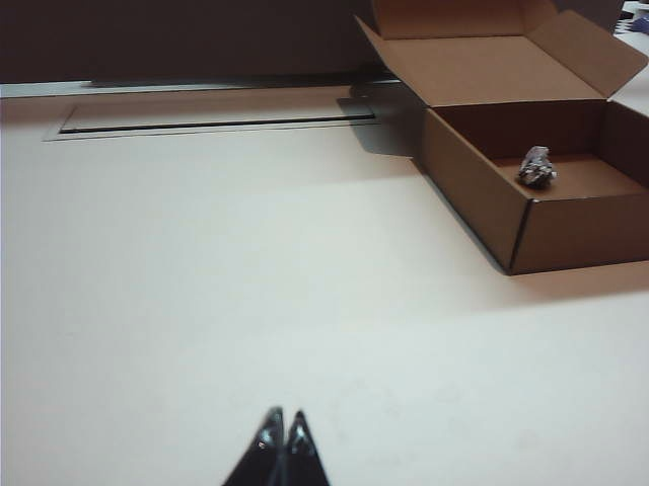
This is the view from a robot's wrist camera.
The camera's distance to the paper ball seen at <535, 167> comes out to 44 centimeters.
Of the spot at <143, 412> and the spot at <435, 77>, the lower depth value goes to the spot at <143, 412>.
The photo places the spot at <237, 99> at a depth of 64 centimeters.
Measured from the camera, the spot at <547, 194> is 44 centimeters away.
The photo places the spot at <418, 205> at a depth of 42 centimeters.
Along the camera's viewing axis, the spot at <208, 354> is 27 centimeters out.
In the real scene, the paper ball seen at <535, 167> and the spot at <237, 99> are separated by 40 centimeters, point to point.
